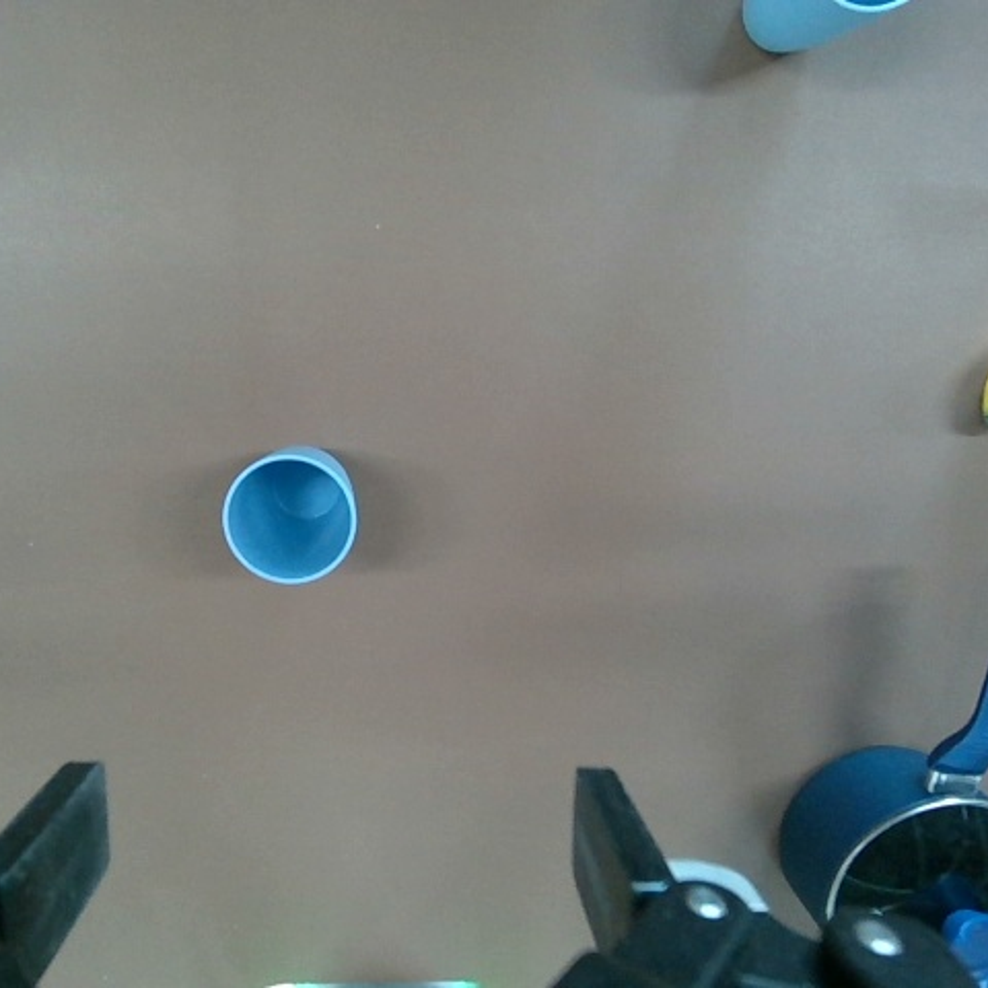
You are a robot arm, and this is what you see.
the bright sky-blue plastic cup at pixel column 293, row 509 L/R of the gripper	Left.
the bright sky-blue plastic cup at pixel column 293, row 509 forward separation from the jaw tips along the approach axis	0.41 m.
